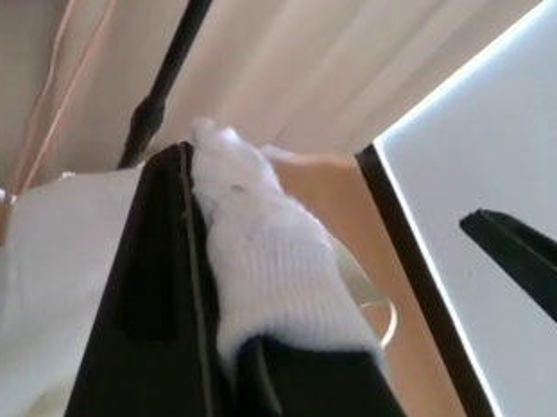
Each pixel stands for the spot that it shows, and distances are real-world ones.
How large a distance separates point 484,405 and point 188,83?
1124 mm

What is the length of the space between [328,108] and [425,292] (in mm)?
608

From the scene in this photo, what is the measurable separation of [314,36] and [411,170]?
0.670m

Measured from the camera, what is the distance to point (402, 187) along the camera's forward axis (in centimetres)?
178.6

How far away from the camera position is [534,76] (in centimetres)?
139.3

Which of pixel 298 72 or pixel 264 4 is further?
pixel 298 72

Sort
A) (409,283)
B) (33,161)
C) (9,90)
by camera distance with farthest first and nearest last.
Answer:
(409,283) > (33,161) > (9,90)

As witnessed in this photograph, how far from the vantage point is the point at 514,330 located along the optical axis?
1554mm

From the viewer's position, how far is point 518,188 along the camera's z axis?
1.476 m

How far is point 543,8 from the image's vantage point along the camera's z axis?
1.351m

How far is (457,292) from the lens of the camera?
168.1 cm

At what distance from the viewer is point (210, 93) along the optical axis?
48.98 inches

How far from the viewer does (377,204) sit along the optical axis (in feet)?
6.164

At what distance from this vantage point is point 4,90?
95.9 cm

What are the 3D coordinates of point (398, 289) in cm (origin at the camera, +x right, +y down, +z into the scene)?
(32.3, 22.5, 178.2)

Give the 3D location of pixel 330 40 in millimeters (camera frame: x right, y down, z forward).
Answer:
(97, -338, 1217)

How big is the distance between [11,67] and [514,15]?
41.46 inches

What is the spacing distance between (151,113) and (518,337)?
3.922ft

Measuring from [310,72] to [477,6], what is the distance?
0.349m

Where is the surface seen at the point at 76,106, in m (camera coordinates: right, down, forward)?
(-0.393, -0.200, 1.096)

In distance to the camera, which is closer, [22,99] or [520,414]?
[22,99]

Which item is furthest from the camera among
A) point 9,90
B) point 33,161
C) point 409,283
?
point 409,283

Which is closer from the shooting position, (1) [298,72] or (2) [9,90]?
(2) [9,90]
